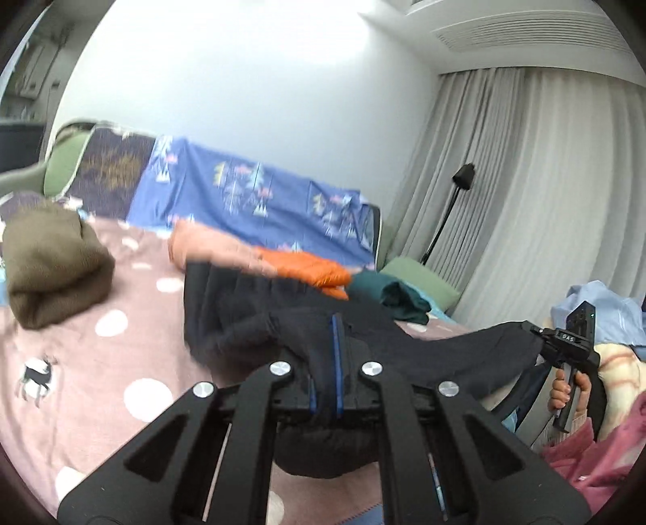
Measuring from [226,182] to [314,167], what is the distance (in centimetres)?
59.4

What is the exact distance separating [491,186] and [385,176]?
32.25 inches

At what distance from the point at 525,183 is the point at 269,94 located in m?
1.608

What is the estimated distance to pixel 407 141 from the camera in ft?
5.860

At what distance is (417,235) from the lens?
67.66 inches

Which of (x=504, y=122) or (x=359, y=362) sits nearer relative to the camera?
(x=359, y=362)

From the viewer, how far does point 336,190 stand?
4.965ft

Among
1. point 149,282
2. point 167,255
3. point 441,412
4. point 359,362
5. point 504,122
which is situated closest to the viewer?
point 441,412

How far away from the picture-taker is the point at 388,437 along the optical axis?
4.9 cm

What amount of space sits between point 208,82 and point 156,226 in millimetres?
921

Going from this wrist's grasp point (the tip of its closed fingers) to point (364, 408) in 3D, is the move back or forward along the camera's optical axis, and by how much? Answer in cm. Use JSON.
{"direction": "back", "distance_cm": 6.5}

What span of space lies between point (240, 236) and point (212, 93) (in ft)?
2.932

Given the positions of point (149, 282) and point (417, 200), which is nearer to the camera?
point (149, 282)

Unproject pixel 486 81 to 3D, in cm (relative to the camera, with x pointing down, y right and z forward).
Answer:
(-137.6, 125.7, 123.1)

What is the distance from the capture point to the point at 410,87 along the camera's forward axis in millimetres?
1625

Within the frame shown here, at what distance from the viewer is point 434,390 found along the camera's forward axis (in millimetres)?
67

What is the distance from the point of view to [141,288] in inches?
16.99

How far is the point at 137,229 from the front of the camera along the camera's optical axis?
75.4 centimetres

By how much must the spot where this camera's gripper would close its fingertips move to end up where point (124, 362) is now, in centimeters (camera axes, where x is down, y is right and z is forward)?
(11.2, -28.4, 11.3)

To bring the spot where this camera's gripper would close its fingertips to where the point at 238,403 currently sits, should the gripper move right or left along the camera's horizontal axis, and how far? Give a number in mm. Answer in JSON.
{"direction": "left", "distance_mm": 25}

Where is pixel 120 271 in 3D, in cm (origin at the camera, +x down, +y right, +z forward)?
(3.2, -51.0, 46.8)

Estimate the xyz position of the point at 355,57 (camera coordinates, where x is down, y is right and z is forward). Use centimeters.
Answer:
(-149.8, 23.3, 138.1)

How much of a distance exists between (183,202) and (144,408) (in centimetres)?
107.8

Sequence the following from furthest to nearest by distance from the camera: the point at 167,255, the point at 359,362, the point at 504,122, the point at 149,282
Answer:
the point at 504,122 → the point at 167,255 → the point at 149,282 → the point at 359,362

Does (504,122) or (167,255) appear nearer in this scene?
(167,255)

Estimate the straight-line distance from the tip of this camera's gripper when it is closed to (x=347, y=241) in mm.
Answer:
1410

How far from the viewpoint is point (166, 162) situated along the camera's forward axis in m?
1.001
